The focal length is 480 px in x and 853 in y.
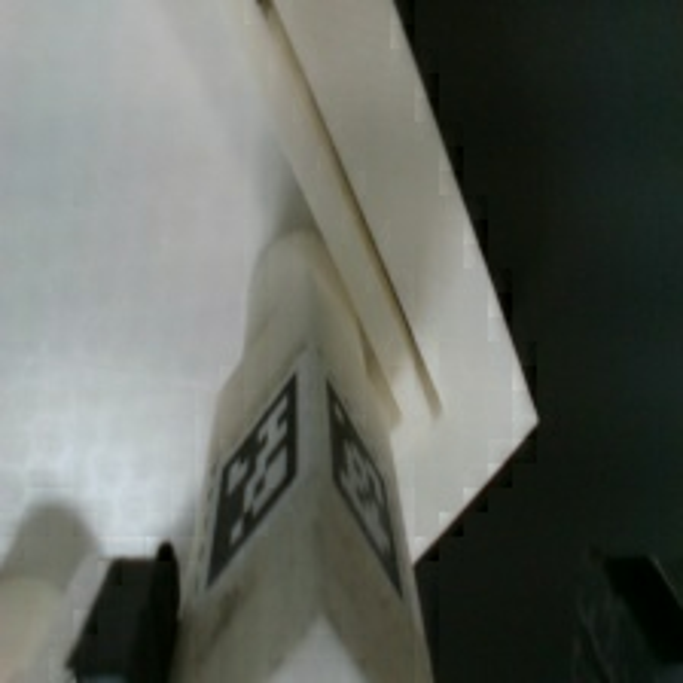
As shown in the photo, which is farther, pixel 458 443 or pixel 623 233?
pixel 623 233

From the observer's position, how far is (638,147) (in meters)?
0.145

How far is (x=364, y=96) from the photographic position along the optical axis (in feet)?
0.341

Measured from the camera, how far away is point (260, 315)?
12.2cm

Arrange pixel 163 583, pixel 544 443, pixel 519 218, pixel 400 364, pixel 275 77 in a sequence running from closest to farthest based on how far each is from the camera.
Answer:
pixel 163 583, pixel 275 77, pixel 400 364, pixel 519 218, pixel 544 443

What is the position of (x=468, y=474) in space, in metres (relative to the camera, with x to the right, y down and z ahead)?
(0.034, 0.022, 0.134)

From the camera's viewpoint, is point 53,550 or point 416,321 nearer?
point 416,321

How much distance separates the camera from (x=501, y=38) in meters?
0.132

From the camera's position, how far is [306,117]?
0.104m

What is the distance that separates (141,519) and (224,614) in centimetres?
9.7

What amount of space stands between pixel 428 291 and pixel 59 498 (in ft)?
0.394

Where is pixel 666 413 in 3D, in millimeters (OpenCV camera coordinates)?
(114, 16, 172)

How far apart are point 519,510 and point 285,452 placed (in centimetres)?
12.9

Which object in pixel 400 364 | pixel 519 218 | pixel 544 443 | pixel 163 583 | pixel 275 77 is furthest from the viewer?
pixel 544 443

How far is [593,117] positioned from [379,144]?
74 millimetres

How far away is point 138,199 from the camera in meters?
0.130

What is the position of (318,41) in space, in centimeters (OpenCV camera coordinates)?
(-0.6, -3.4, 10.0)

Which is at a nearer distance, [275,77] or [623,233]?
[275,77]

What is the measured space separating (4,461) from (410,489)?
0.122m

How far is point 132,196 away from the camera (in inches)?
5.11

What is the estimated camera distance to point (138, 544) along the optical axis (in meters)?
0.159

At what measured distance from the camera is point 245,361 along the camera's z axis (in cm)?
11.6

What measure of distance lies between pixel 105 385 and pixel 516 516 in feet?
0.461
